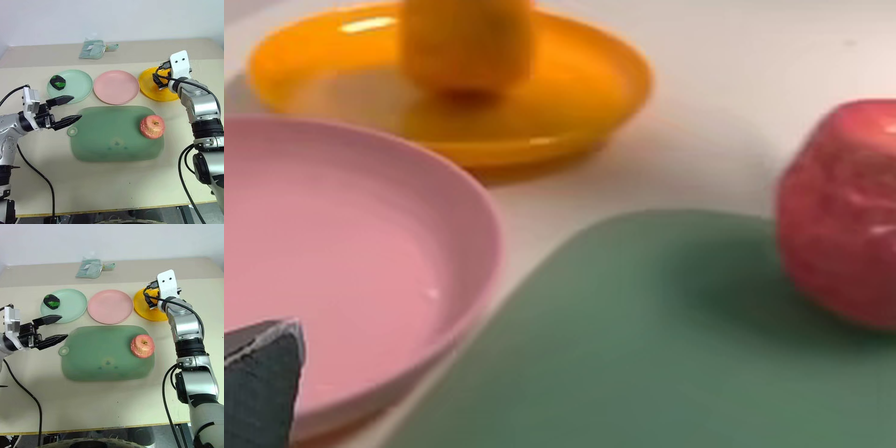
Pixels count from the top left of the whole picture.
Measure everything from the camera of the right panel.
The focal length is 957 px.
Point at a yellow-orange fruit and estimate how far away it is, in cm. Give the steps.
Pixel: (463, 34)
Opposite edges: (401, 34), (533, 34)
Size in the image = 533 − 401 = 132 px
Physical size ≈ 6.1 cm
Distance from the camera = focal length × physical size ÷ size in the image = 957 × 6.1 ÷ 132 = 44.2 cm
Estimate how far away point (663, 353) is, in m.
0.305
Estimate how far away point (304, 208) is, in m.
0.361
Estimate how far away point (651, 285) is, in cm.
33.9
